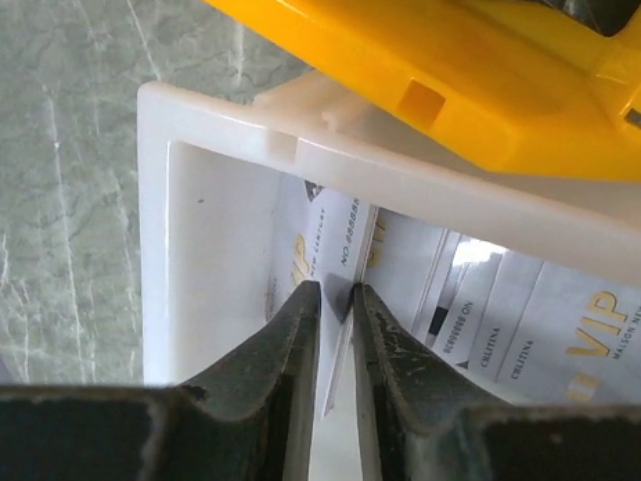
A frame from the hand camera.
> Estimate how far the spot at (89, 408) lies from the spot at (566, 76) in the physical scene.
approx. 135 mm
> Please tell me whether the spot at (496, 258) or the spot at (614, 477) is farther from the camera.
the spot at (496, 258)
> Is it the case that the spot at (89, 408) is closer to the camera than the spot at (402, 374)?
yes
